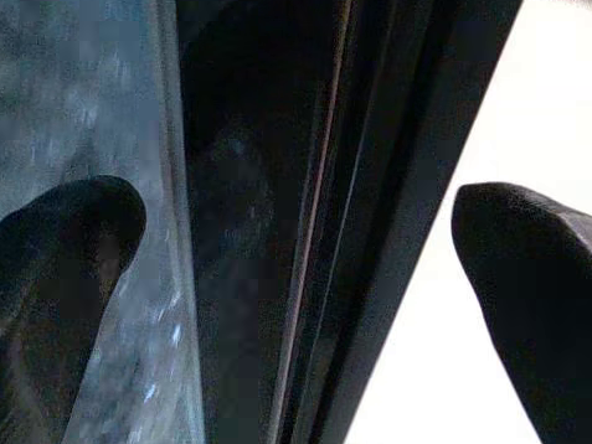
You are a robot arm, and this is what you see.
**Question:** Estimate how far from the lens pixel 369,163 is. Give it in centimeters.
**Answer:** Around 11.1 cm.

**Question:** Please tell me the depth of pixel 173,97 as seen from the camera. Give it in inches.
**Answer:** The camera is 3.9 in from pixel 173,97.

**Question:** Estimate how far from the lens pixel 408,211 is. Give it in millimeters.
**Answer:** Depth: 116 mm.

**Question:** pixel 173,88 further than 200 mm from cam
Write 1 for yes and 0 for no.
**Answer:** 0

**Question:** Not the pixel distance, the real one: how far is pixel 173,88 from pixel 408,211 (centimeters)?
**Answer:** It's about 5.8 cm.

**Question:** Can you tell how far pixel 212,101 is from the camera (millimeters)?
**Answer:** Pixel 212,101 sits about 96 mm away.

